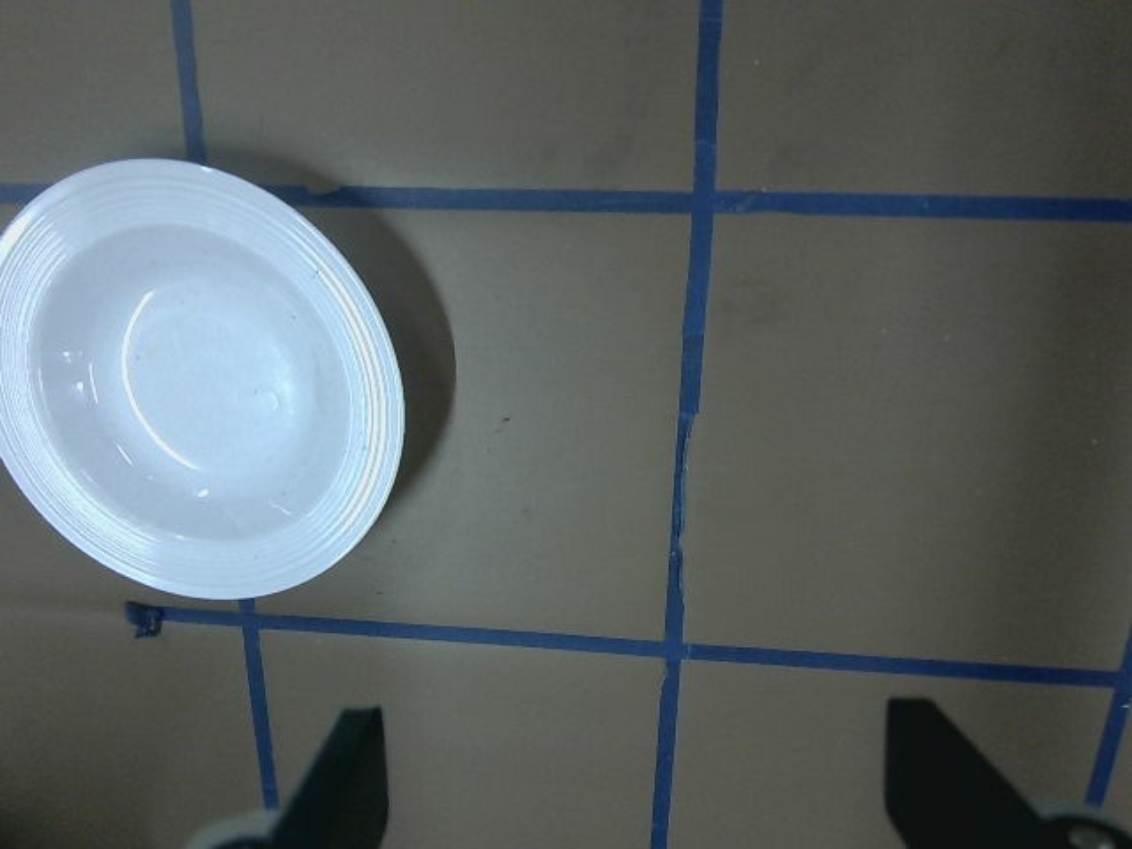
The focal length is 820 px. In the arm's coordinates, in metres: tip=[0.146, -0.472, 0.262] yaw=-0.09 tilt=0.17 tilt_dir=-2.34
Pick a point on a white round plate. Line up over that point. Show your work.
White round plate: pixel (202, 405)
Where the gripper would land: (650, 410)
Error right in the picture ~ -0.236 m
Error up in the picture ~ 0.004 m
Picture right, in the arm's axes = (cos(yaw), sin(yaw)) = (cos(-0.09), sin(-0.09)) = (0.996, -0.090)
Picture up, in the arm's axes = (-sin(yaw), cos(yaw)) = (0.090, 0.996)
Move = error right * picture right + error up * picture up = -0.236 * (0.996, -0.090) + 0.004 * (0.090, 0.996) = (-0.235, 0.025) m
Goal = tip + move = (0.146, -0.472) + (-0.235, 0.025) = (-0.089, -0.447) m
Length of the move = sqrt((-0.235)**2 + 0.025**2) = 0.236 m
Already lined up (within 0.02 m)? 0.236 >= 0.02, so no
